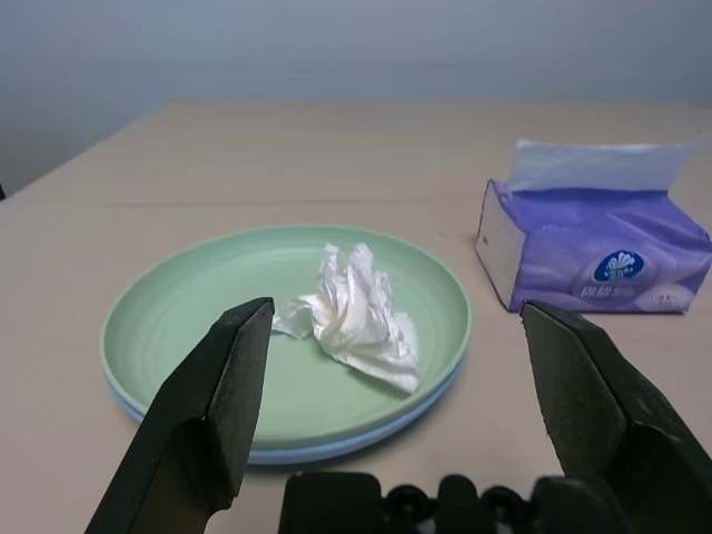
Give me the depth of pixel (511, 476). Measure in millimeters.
182 mm.

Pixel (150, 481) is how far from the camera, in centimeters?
6.3 cm.

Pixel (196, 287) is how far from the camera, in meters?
0.279 m.

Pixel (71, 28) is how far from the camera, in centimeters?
117.6 cm.

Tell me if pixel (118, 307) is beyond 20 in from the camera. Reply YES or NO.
NO.

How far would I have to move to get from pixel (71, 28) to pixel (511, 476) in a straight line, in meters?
1.495 m.

